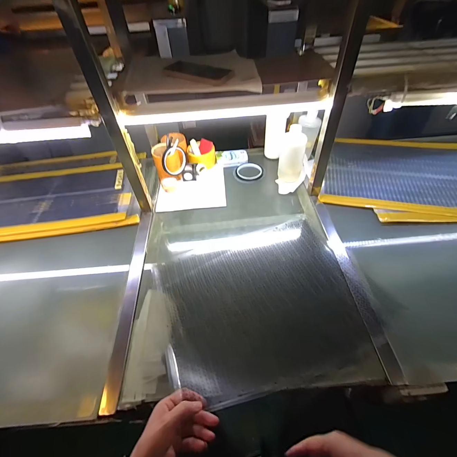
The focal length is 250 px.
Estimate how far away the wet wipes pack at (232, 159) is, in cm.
87.7
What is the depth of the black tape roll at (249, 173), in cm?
83.1
